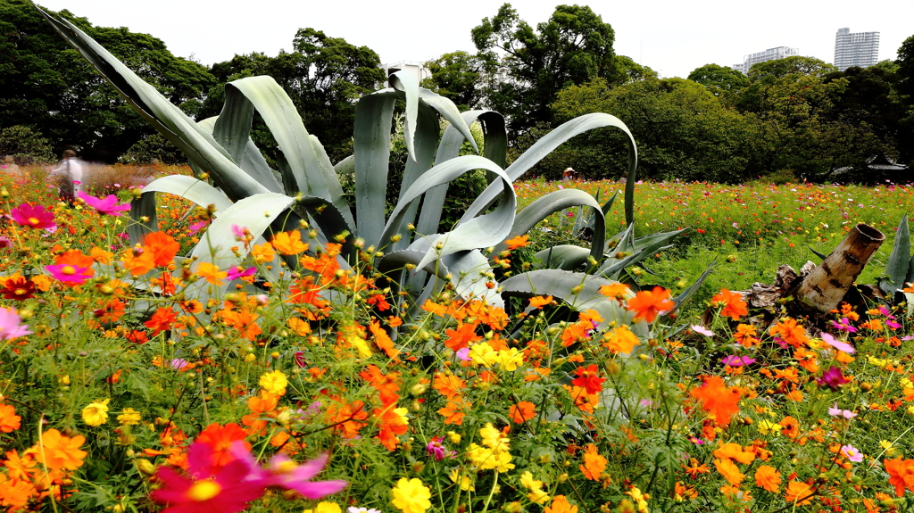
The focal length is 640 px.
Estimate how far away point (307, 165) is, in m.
3.41
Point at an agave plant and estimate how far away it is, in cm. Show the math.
Pixel: (369, 228)
Opposite edges: (39, 9), (693, 287)
Size in the image = √((693 - 39)² + (287 - 9)²) = 711 px
Real size ≈ 352.9 cm
Distance = focal length × real size / size in the image = 640 × 352.9 / 711 = 317.7 cm
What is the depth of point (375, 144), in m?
3.51
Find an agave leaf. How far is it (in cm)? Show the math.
Pixel: (161, 114)
Opposite edges: (38, 8), (258, 193)
Size in the image = √((258 - 38)² + (193 - 8)²) = 287 px
Real size ≈ 129.2 cm
Distance = focal length × real size / size in the image = 640 × 129.2 / 287 = 288.1 cm
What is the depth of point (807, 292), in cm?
424.3
